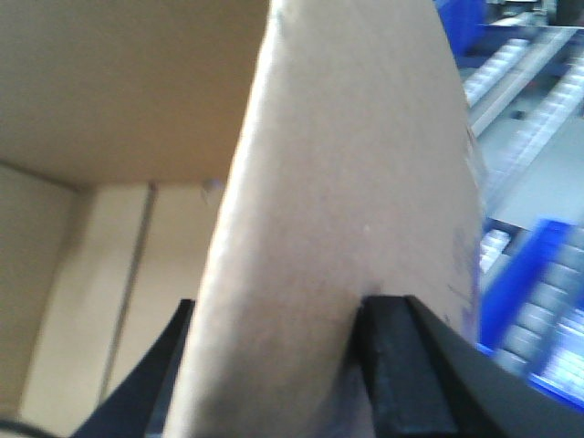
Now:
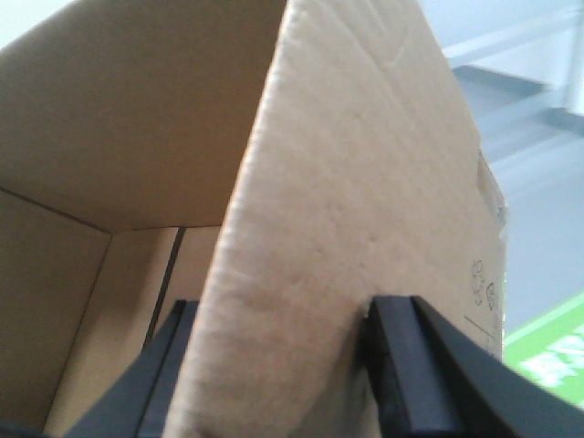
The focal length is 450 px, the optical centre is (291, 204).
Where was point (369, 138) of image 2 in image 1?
[368, 120]
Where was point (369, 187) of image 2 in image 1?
[367, 169]
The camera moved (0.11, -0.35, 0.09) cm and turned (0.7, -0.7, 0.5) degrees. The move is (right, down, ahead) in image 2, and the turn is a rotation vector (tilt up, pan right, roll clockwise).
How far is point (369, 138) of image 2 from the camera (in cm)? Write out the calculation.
In image 1: (368, 120)
Lens distortion: small
With the camera's turn undone = (368, 120) rotated by (-0.7, 0.7, -0.5) degrees = (373, 125)
Disparity in y = 125 - 138 = -13 px
Pixels from centre = 125 - 204 = -79 px
Depth = (focal length * move down - pixels from centre * move ahead) / disparity = (450 * (-0.35) - (-79) * 0.09) / (-13) = (-157.5 - (-7.11)) / (-13) = -150.39 / (-13) = 11.6 cm
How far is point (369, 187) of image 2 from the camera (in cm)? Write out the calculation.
In image 1: (367, 169)
Lens distortion: small
With the camera's turn undone = (367, 169) rotated by (-0.7, 0.7, -0.5) degrees = (372, 174)
Disparity in y = 174 - 187 = -13 px
Pixels from centre = 174 - 204 = -30 px
Depth = (focal length * move down - pixels from centre * move ahead) / disparity = (450 * (-0.35) - (-30) * 0.09) / (-13) = (-157.5 - (-2.7)) / (-13) = -154.8 / (-13) = 11.9 cm
